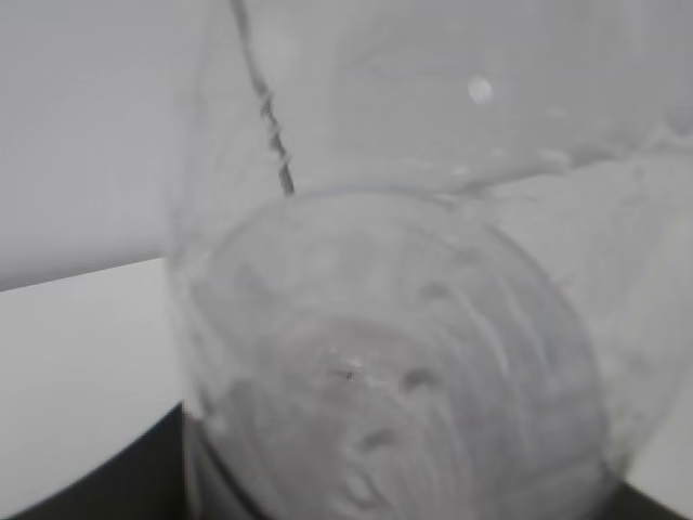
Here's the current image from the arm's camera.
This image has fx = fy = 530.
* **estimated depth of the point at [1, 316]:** 375 mm
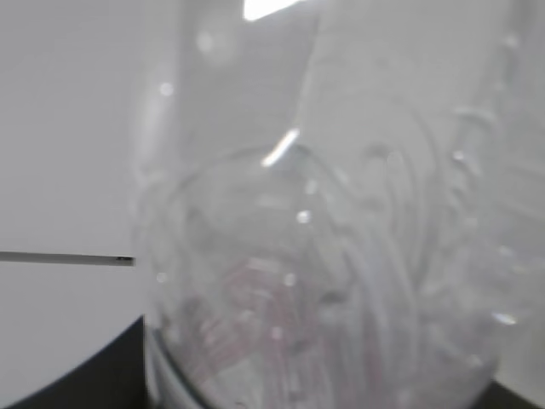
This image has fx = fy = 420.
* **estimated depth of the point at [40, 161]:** 354 mm
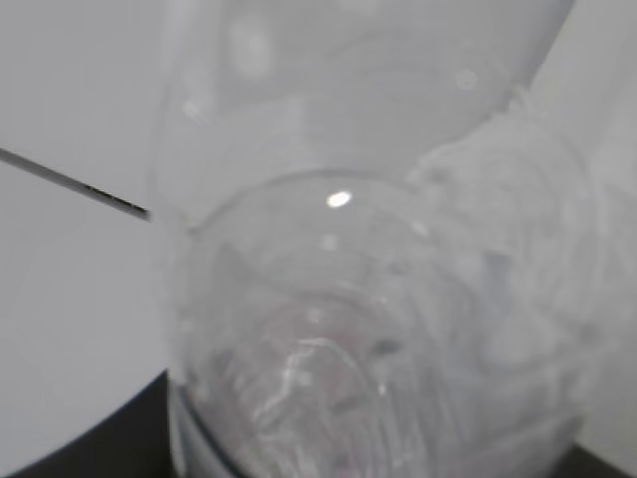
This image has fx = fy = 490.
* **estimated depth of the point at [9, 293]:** 367 mm
